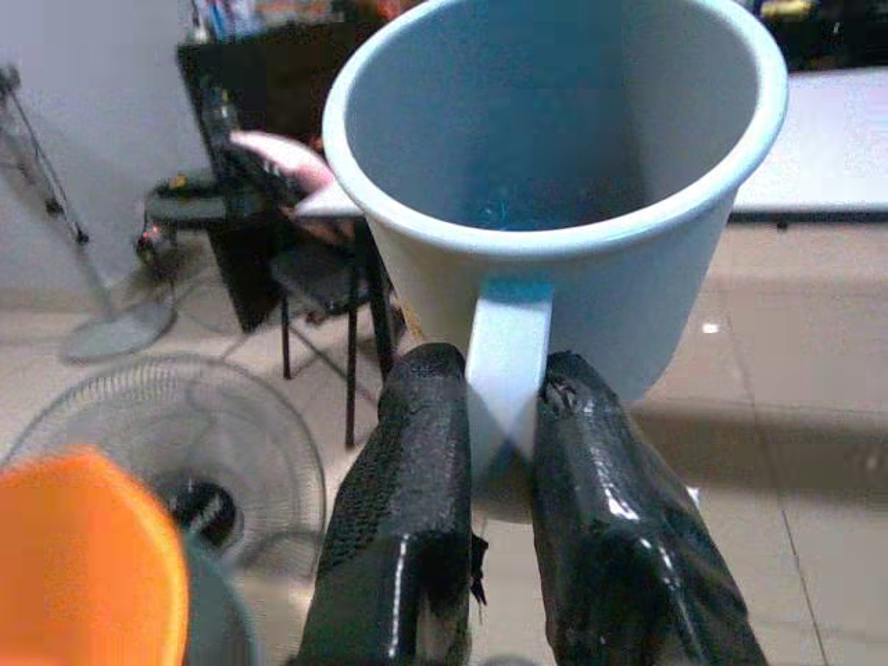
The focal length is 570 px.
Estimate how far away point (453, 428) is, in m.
0.07
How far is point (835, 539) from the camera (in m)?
0.92
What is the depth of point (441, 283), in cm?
9.1
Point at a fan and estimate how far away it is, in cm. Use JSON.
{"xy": [186, 422], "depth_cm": 76.2}
